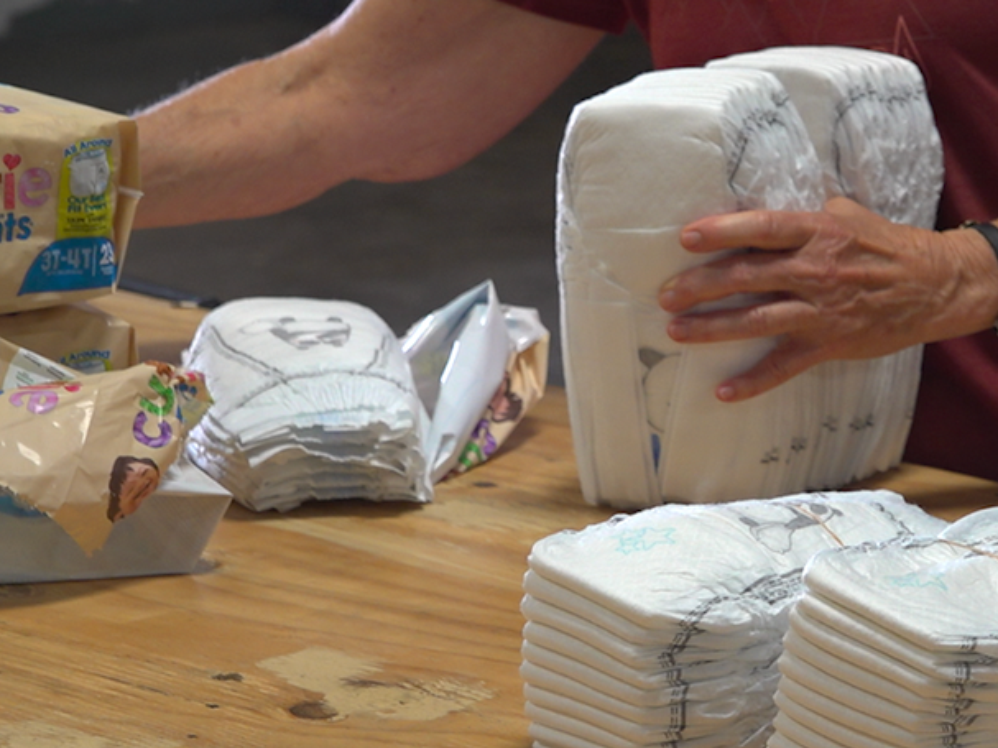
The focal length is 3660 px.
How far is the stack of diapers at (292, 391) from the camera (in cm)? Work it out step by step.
Opposite edges: (190, 433), (427, 433)
Actual size ≈ 11.9 cm
Size in pixels = 427 - 190 = 237 px
Distance from the camera = focal length · actual size / size in pixels = 3660 · 11.9 / 237 = 183.8 cm
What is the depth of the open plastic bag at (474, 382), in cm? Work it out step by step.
Opposite edges: (476, 285), (474, 466)
Actual size ≈ 9.7 cm
Size in pixels = √((476 - 474)² + (466 - 285)²) = 181 px
Distance from the camera = focal length · actual size / size in pixels = 3660 · 9.7 / 181 = 196.1 cm
